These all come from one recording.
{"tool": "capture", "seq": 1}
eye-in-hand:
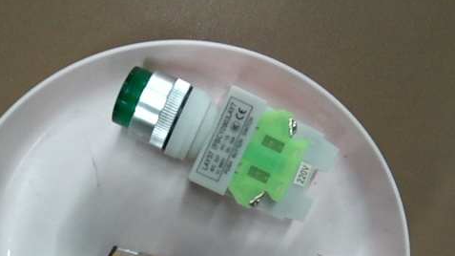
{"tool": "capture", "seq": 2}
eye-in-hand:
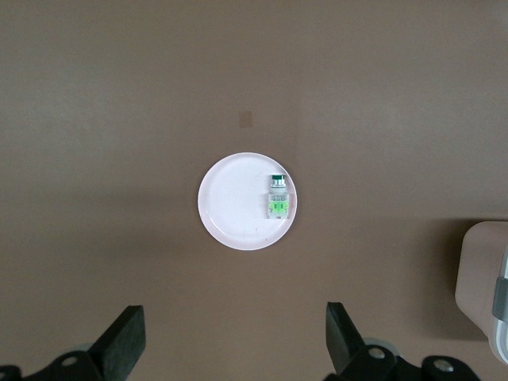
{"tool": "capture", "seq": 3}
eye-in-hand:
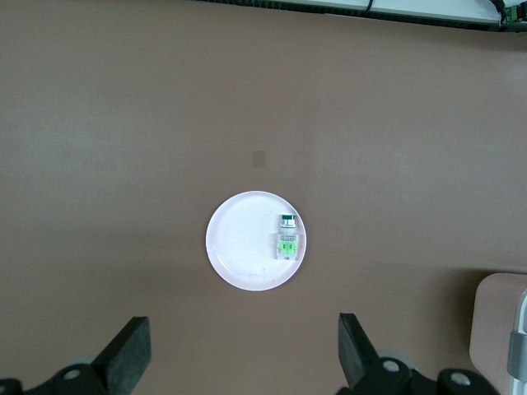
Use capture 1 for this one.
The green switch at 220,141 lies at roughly five inches from the camera.
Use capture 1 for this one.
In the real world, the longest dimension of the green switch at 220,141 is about three inches.
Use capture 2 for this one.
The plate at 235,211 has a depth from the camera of twenty-three inches.
